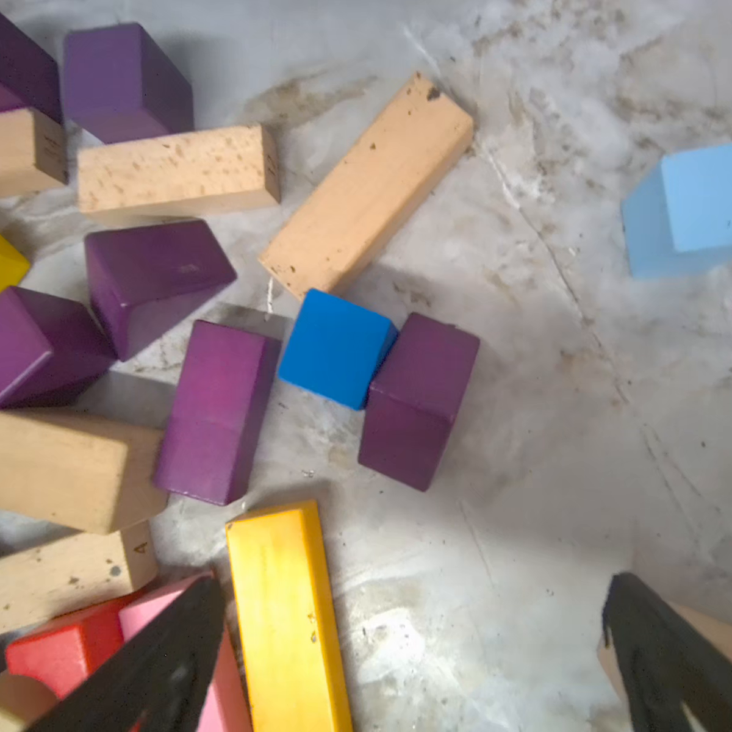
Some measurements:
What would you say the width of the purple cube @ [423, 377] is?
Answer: Just about 2.8 cm.
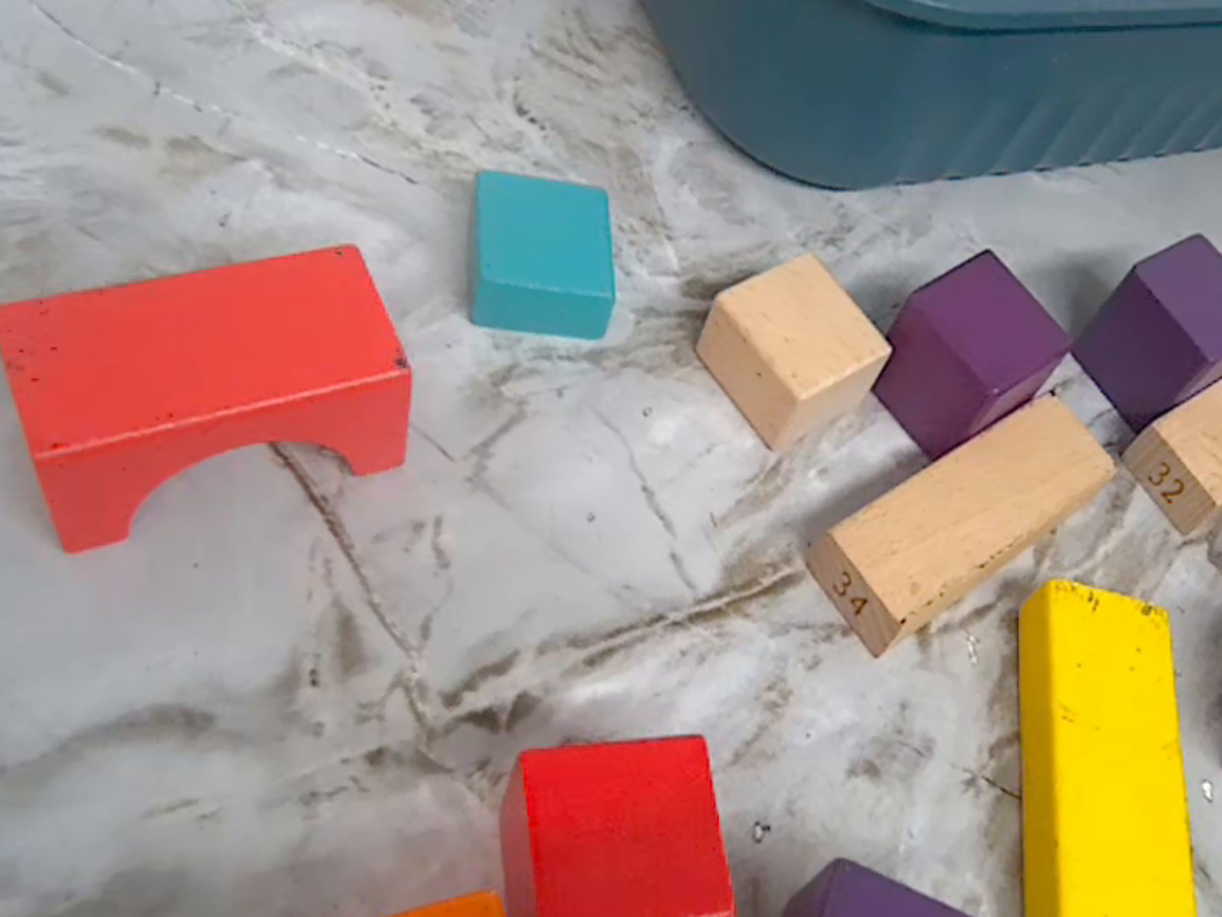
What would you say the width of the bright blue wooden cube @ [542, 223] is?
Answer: Just about 2.7 cm.
